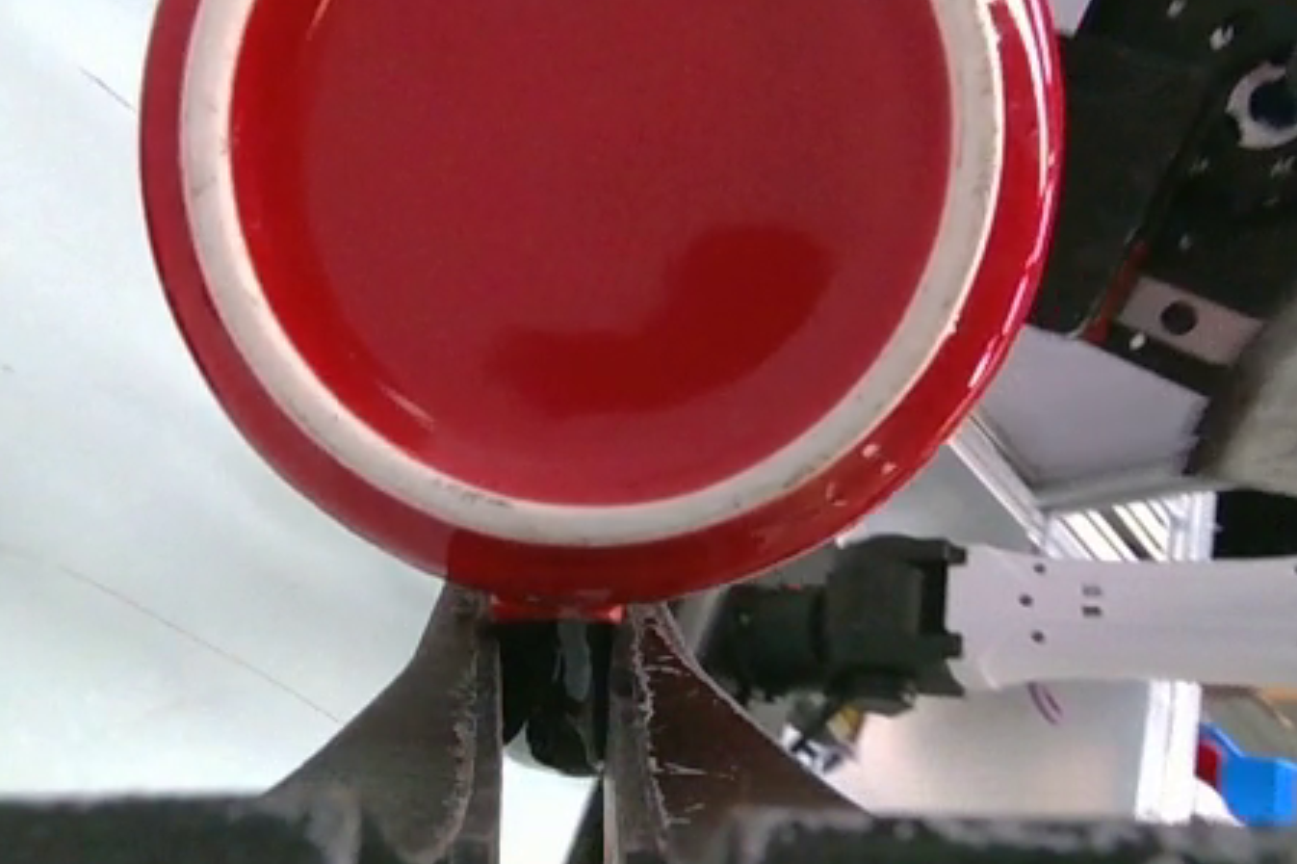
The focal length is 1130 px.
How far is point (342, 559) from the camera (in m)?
0.52
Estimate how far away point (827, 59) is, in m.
0.10
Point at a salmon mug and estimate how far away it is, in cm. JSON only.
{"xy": [605, 114], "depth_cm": 10.5}
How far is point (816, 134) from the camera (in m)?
0.10
